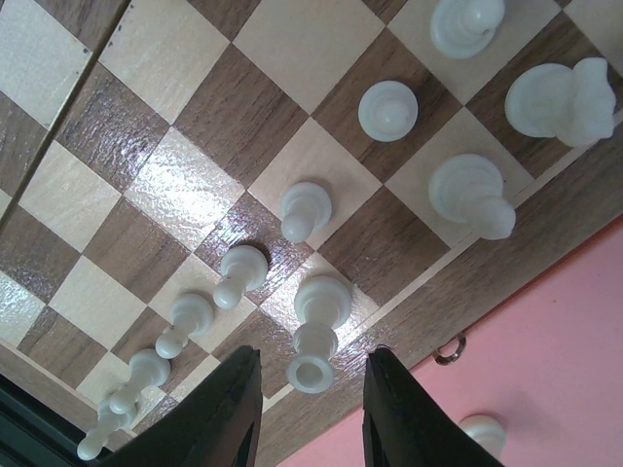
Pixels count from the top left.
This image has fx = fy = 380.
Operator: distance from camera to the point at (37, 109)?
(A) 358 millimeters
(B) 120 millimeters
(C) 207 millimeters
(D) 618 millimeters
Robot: B
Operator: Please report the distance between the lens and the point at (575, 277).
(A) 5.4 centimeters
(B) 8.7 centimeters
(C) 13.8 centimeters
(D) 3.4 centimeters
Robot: C
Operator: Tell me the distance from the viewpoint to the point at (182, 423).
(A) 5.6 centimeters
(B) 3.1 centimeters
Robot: A
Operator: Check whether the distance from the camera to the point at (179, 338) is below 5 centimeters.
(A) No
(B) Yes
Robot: A
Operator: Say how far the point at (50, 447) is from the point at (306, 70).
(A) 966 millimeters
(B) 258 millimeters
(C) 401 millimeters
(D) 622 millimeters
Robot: B
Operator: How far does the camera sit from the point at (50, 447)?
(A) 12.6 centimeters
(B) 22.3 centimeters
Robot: B
